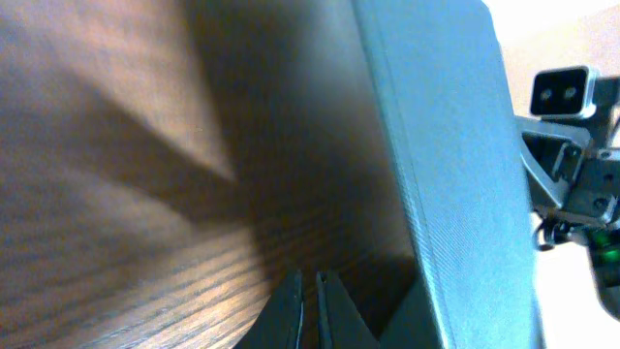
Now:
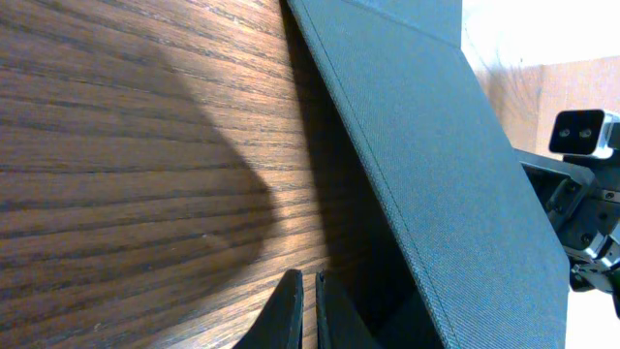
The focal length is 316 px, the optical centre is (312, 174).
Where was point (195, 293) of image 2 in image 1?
out of view
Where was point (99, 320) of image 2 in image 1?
out of view
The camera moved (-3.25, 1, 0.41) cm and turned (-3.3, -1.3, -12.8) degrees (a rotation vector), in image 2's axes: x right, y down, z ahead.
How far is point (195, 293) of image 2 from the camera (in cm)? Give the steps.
Same point in image 1: out of view, so can't triangulate
Estimated depth ≈ 9.2 cm
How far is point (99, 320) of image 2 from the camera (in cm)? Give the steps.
Same point in image 1: out of view, so can't triangulate
Estimated depth ≈ 7.2 cm
